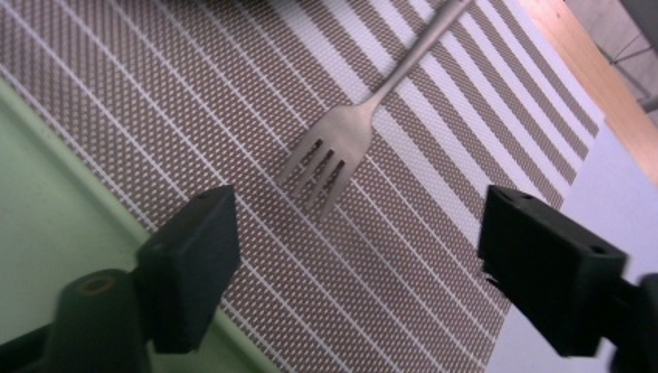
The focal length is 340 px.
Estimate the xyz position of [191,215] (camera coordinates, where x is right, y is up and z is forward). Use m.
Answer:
(-0.029, -0.006, 0.073)

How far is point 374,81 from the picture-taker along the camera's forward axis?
5.73 inches

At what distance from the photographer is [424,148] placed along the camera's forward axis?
14.9 centimetres

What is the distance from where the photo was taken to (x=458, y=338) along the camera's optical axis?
135 millimetres

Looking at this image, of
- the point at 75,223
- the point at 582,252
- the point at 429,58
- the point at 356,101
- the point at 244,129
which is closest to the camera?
the point at 582,252

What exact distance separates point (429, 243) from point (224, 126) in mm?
92

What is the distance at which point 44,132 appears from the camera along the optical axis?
3.21 inches

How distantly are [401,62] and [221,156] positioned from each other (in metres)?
0.091

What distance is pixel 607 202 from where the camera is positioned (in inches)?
7.95

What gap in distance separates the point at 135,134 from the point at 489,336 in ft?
0.508

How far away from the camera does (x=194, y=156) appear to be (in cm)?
10.9

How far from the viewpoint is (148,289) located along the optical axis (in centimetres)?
6.1

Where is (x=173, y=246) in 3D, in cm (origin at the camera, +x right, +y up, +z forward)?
(-2.8, -1.1, 6.1)

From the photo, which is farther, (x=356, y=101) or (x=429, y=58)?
(x=429, y=58)

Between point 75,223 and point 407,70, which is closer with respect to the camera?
point 75,223

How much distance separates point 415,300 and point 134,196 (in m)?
0.105

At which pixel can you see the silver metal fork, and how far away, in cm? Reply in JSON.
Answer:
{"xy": [334, 153], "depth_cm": 12.9}

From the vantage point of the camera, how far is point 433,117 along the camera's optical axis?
0.510 feet
